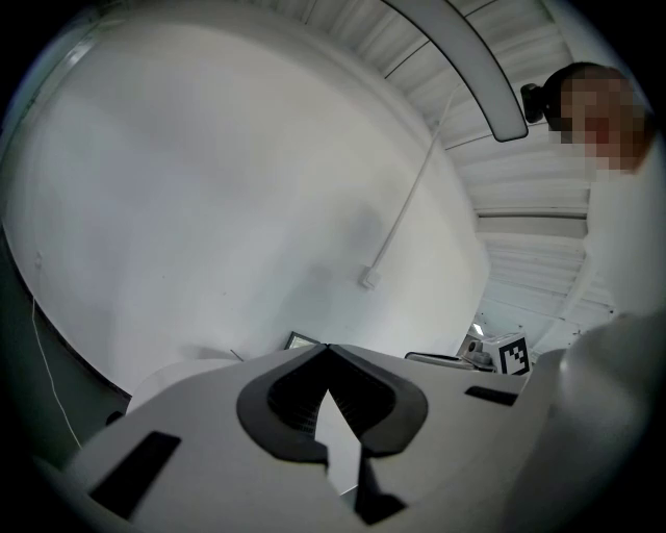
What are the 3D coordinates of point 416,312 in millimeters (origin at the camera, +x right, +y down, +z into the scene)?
(575, 317, 975)

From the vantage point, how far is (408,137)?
0.78 meters

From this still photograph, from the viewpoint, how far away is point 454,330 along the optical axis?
132.4cm

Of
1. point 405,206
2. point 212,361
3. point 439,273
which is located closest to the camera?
point 212,361

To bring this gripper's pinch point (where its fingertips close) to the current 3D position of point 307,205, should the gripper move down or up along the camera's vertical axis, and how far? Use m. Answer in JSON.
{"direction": "up", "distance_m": 0.300}

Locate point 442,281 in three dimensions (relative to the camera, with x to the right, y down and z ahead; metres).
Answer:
(0.851, 0.116, 1.066)

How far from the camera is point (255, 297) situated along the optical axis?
1.882 feet

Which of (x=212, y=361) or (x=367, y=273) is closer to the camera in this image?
(x=212, y=361)

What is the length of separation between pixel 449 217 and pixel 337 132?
39.18 inches

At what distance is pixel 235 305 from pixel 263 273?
0.563 ft

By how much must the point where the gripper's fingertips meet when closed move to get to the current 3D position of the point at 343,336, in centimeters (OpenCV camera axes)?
(5.0, 30.5, 64.9)

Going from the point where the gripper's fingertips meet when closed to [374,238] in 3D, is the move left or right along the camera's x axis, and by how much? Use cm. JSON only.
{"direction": "right", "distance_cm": 19.7}

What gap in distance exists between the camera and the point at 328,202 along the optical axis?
63.7 centimetres

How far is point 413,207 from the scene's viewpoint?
841 millimetres

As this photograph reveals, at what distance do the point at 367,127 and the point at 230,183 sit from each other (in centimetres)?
72.7

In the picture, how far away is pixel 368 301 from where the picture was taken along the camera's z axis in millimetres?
789

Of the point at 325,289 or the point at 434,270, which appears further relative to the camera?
the point at 434,270

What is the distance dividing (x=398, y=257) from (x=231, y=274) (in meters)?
0.81

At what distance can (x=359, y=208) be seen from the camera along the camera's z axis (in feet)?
2.30

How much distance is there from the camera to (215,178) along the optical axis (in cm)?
45.2

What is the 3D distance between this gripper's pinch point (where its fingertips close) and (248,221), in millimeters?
569

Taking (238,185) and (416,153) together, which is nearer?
(238,185)

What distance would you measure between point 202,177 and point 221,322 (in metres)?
0.56

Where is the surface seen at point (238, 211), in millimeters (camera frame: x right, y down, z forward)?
(-342, -200, 507)

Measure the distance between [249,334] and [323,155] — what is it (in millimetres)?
823

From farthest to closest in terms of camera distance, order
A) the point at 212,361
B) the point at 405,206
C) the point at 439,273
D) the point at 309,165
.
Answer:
the point at 439,273, the point at 405,206, the point at 309,165, the point at 212,361

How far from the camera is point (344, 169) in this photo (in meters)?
0.64
